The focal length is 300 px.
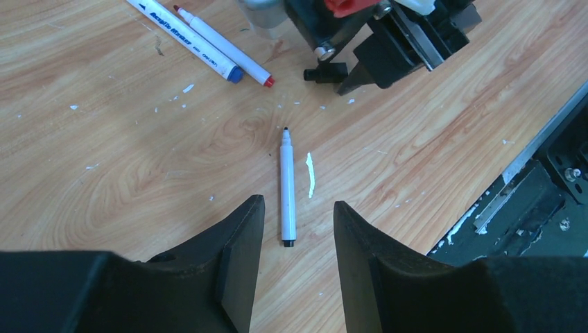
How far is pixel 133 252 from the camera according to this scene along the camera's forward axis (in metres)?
0.18

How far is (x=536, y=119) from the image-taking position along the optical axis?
0.30m

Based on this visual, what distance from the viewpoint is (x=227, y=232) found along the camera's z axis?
9.7 centimetres

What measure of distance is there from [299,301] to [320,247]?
0.131 feet

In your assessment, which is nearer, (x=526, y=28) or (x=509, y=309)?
(x=509, y=309)

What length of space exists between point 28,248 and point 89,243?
0.03m

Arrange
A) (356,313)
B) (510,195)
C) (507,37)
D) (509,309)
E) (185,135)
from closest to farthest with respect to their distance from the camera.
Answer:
(509,309) < (356,313) < (185,135) < (510,195) < (507,37)

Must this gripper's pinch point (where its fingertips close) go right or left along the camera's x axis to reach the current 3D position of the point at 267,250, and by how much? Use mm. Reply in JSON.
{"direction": "left", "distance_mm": 21}

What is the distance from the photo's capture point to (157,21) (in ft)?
0.67

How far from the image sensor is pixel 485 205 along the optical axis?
10.57 inches

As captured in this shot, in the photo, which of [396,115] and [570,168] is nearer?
[396,115]

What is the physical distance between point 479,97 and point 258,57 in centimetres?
21.3

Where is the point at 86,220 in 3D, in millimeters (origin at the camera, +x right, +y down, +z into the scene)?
(-129, 31, 179)

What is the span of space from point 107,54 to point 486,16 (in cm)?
35.0

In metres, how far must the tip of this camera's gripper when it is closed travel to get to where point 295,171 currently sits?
0.07

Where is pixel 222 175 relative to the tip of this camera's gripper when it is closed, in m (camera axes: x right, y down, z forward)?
(-0.052, -0.015, 0.057)

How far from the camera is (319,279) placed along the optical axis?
0.21m

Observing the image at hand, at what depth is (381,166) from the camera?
243mm

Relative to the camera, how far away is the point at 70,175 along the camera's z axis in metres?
0.18

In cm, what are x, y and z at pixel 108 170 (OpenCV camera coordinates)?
(-12.0, 0.1, 18.7)

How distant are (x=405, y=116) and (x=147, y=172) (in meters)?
0.21

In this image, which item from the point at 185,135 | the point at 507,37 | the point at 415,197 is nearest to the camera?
the point at 185,135

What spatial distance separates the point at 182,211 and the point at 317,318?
0.12 metres

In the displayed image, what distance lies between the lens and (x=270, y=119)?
0.22 m

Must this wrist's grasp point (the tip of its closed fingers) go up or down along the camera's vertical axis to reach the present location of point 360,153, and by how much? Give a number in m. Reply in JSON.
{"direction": "up", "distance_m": 0.031}

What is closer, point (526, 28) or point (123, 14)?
point (123, 14)

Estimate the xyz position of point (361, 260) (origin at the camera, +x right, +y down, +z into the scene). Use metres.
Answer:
(0.017, 0.025, 0.081)
